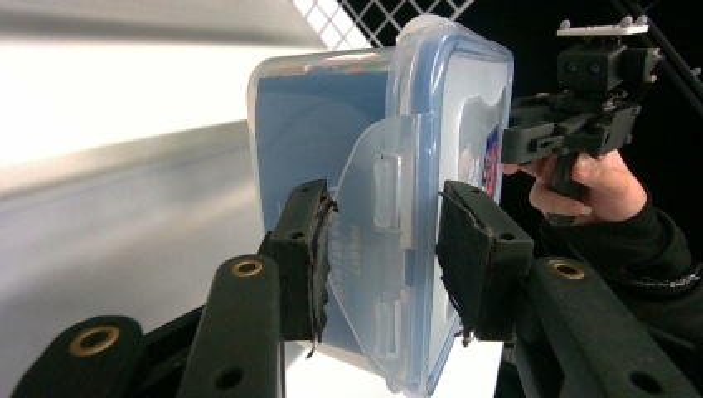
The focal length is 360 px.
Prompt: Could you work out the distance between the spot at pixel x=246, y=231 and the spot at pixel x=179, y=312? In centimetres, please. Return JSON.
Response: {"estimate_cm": 6.3}

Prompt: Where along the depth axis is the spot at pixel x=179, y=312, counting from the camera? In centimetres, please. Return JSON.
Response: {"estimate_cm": 16.9}

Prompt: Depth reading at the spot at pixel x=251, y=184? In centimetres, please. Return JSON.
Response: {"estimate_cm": 24.2}

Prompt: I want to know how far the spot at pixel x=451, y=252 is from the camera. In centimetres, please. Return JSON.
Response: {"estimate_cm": 9.2}

